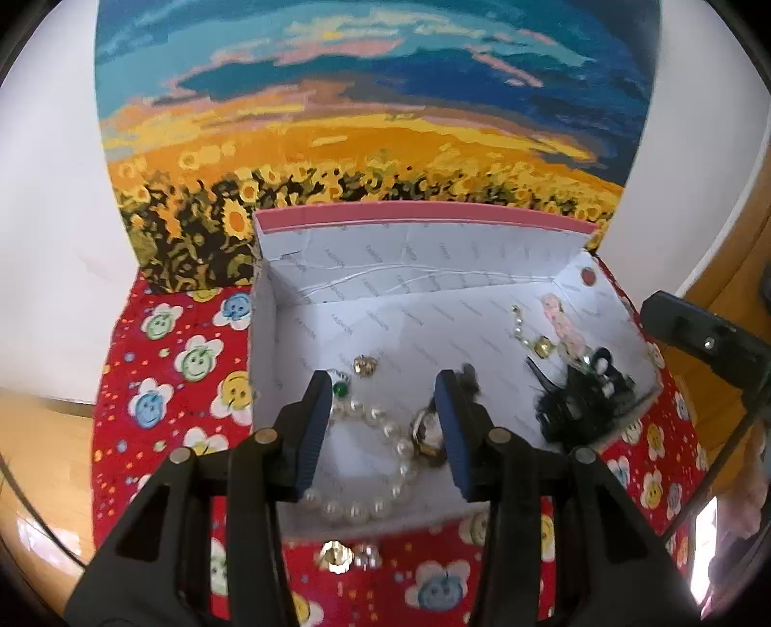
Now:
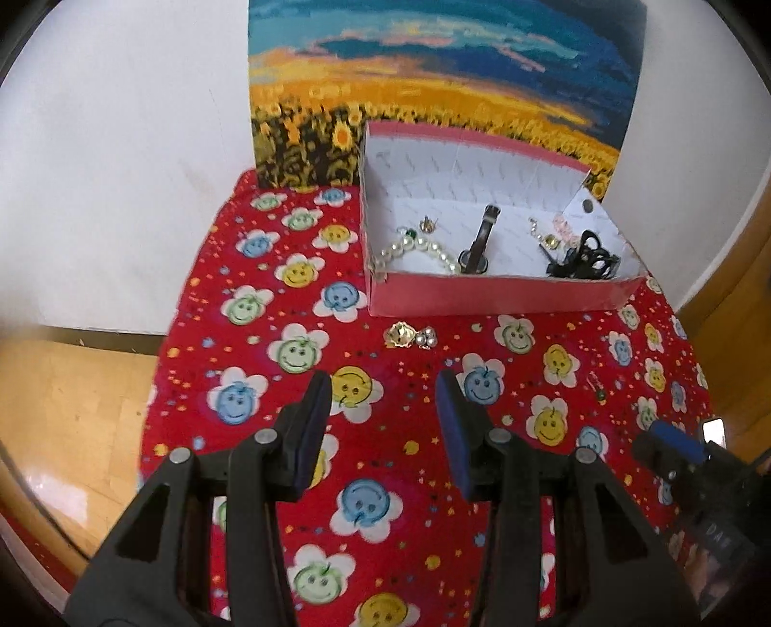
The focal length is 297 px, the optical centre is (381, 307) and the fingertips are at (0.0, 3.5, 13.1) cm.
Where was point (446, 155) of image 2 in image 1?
[390, 241]
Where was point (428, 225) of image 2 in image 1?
[365, 367]
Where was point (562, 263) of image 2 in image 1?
[558, 384]
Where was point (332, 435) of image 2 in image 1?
out of view
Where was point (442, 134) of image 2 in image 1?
[381, 214]
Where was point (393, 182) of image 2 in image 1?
[314, 285]
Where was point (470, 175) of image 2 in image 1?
[428, 260]
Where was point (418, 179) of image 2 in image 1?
[351, 276]
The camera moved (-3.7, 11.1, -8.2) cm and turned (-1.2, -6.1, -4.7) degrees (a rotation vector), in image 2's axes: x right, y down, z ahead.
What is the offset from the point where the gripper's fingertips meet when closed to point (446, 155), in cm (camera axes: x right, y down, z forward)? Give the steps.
Same point in image 1: (390, 241)
Lens distortion: too large to triangulate
Estimated depth ≈ 27.4 cm
Right of the camera ≈ 6.8 cm
Down from the camera ≈ -15.8 cm
From the fingertips = (right, down, depth) - fingertips = (6.8, -15.8, 27.4) - (0.0, 3.5, 13.1) = (6.8, -19.3, 14.3) cm
Between the fingers? no
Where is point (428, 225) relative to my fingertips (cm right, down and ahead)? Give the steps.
Same point in image 1: (365, 367)
Lens distortion: small
Without the rotation = (365, 367) rotated by (1.2, 6.1, 4.7) degrees = (392, 360)
Disparity in y = 360 - 225 = 135 px
Pixels from centre = 360 - 307 = 53 px
Depth = (focal length · move down - pixels from centre · move ahead) / disparity = (297 · 11.1 - 53 · (-8.2)) / 135 = (3296.7 - (-434.6)) / 135 = 3731.3 / 135 = 27.6 cm
Right of the camera ≈ 4.6 cm
Down from the camera ≈ -8.0 cm
From the fingertips = (right, down, depth) - fingertips = (4.6, -8.0, 27.6) - (0.0, 3.5, 13.1) = (4.6, -11.5, 14.5) cm
Between the fingers? no
